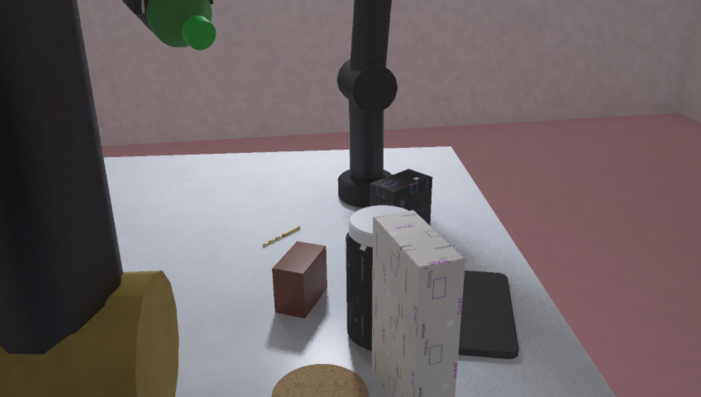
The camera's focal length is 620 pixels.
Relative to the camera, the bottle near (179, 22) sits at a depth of 601 millimeters.
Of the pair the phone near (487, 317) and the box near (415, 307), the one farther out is the phone.
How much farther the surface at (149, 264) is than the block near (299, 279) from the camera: 131 millimeters.
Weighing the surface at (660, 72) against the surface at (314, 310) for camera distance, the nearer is the surface at (314, 310).
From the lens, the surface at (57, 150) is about 281 millimeters away.
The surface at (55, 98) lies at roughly 275 millimeters from the camera.
